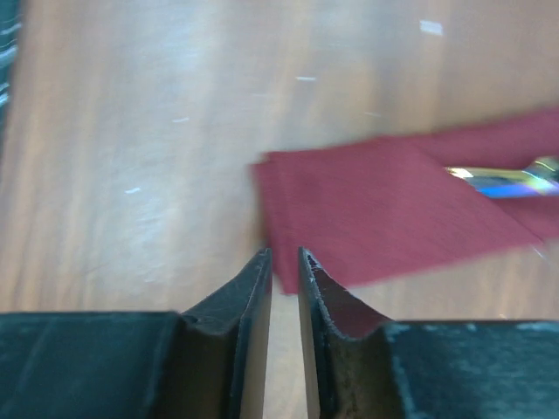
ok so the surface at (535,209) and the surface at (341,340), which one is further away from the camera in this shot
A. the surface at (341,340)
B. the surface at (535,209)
B.
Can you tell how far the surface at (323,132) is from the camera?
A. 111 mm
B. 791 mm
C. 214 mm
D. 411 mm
C.
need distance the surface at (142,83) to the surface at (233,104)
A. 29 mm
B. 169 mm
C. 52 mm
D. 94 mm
C.
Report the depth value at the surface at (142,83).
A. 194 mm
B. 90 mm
A.
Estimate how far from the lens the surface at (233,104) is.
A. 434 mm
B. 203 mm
B.
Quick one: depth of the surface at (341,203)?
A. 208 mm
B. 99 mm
A.
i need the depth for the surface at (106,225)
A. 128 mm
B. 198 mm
B.
